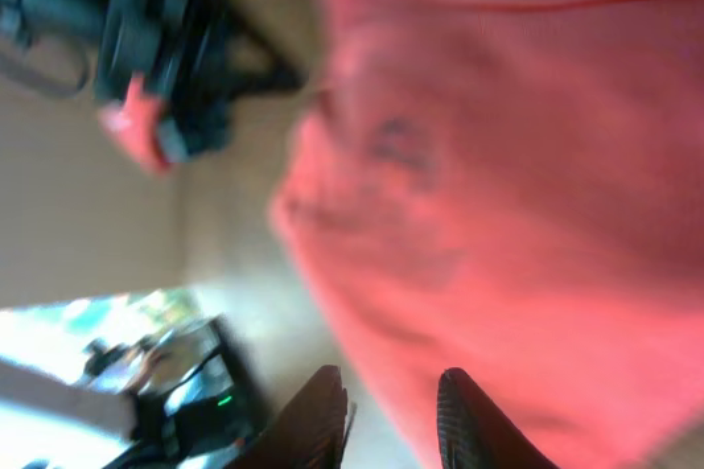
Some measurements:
Relative to the hand, does the T-shirt at <544, 205> fall on the left or right?
Right.
How far ahead of the fingertips is the T-shirt at <544, 205>, measured along the gripper's pointing direction (cm)?
7.4 cm.
Per the end effector's camera, does it need to go up or down to point at the T-shirt at <544, 205>?
Up.
